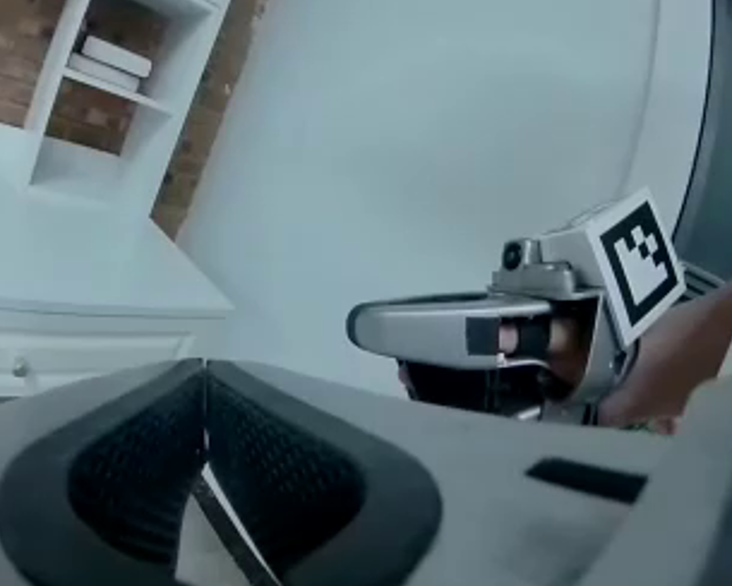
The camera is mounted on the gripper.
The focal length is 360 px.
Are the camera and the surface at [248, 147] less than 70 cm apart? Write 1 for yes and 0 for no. 0
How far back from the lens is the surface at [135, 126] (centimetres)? 70.6 cm.
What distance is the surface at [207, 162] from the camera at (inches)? 42.0 in.
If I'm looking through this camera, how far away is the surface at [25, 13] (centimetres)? 40.3 cm.
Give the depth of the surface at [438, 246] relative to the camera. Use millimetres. 782 mm.
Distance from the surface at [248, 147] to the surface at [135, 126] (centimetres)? 35.7 cm.
